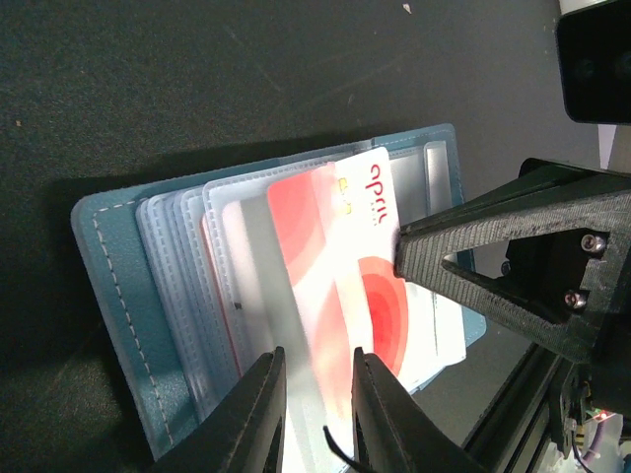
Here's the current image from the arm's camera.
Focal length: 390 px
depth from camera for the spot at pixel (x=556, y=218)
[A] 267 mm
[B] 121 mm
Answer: [B] 121 mm
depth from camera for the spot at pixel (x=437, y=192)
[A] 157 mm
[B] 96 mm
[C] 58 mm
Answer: [A] 157 mm
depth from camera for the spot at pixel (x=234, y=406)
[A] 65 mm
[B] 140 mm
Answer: [A] 65 mm
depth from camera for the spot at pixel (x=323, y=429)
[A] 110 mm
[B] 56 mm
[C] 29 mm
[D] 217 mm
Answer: [A] 110 mm
